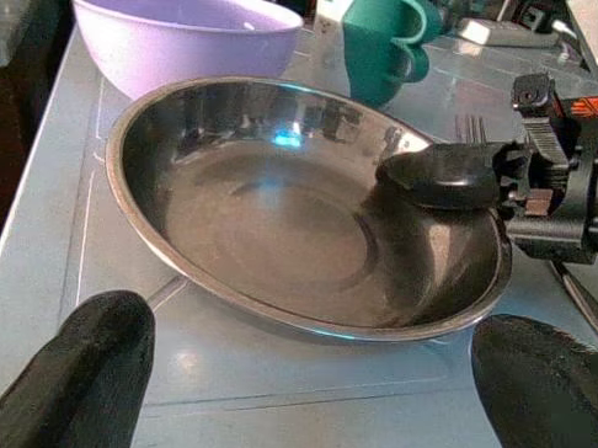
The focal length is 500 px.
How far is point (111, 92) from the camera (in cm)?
32.6
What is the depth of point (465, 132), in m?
0.38
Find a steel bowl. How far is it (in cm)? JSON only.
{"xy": [244, 179], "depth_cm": 24.7}
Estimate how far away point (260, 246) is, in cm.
21.6
